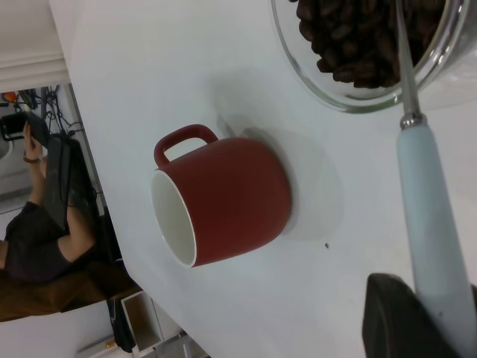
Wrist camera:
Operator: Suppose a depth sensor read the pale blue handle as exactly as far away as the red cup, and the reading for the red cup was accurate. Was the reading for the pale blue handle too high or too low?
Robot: too high
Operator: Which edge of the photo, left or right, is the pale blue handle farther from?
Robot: left
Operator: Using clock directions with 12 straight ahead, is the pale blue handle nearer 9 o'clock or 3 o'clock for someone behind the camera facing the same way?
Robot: 3 o'clock
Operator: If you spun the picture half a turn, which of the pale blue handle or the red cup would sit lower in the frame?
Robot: the red cup
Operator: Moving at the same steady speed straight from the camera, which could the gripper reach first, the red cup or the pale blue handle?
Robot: the pale blue handle
